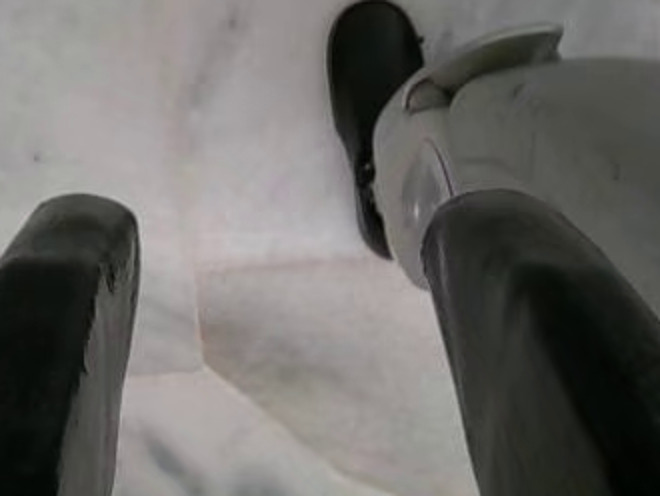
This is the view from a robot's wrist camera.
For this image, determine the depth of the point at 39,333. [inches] About 2.6 in
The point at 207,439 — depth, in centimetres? About 68.3 cm
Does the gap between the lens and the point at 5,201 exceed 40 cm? Yes
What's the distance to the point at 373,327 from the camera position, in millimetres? About 659 mm
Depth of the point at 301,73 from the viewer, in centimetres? About 60.6 cm
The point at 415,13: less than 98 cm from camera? Yes
